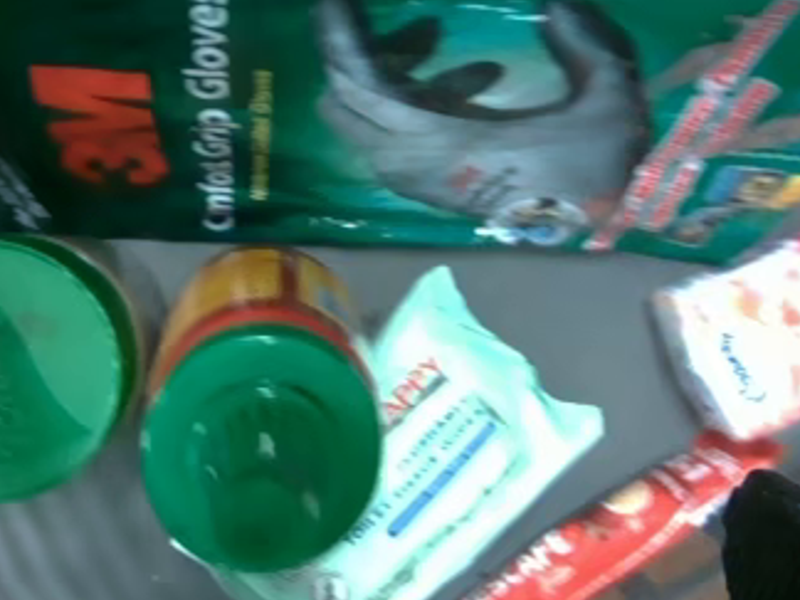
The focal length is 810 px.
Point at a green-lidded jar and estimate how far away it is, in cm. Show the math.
Position in the image: (262, 420)
Opposite edges: (149, 409), (376, 409)
Size in the image = 376 - 149 = 227 px
Actual size ~ 4.1 cm
Depth = focal length * actual size / size in the image = 810 * 4.1 / 227 = 14.6 cm
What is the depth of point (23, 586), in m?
0.276
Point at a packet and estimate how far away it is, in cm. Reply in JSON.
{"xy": [487, 435], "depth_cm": 25.8}
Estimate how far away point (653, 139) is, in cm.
21.8
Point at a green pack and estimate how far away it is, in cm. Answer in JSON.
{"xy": [179, 72], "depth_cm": 19.2}
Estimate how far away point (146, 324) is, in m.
0.234
